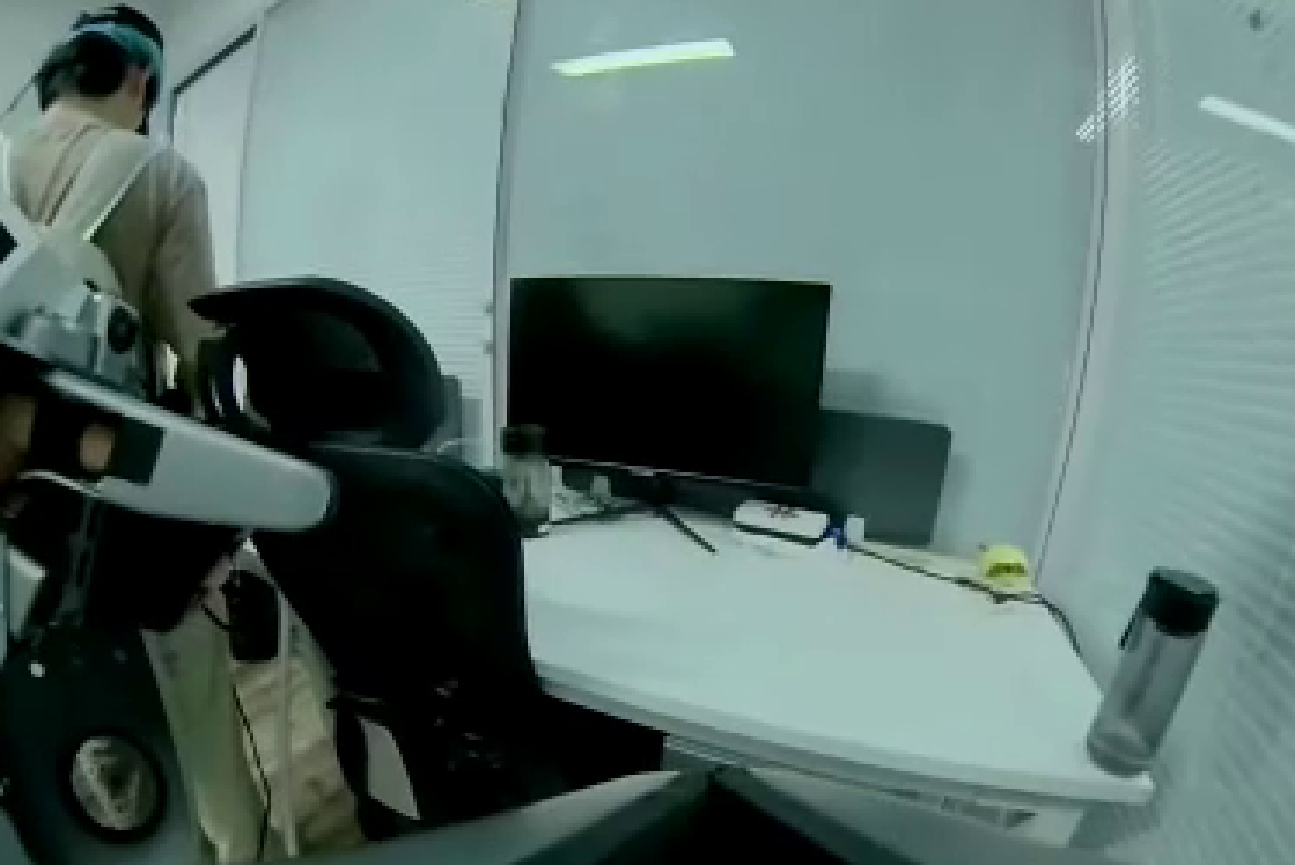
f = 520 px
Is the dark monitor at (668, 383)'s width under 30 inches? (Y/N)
Y
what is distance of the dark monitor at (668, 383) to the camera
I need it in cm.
About 90.6 centimetres.
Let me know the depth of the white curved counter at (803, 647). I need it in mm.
The depth is 591 millimetres.
